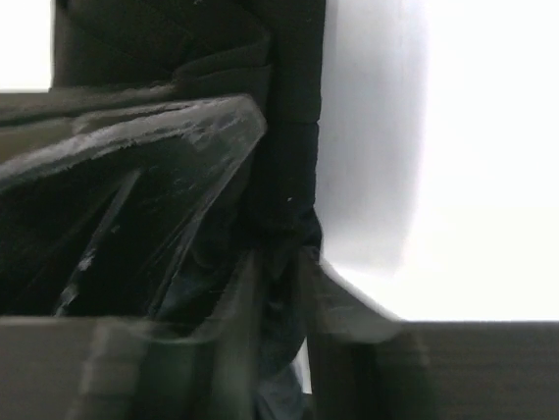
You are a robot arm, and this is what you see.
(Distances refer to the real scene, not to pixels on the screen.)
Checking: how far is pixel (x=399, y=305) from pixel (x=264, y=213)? 0.071 m
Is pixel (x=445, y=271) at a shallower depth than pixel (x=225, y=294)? no
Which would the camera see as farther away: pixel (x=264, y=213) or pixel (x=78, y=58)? pixel (x=264, y=213)
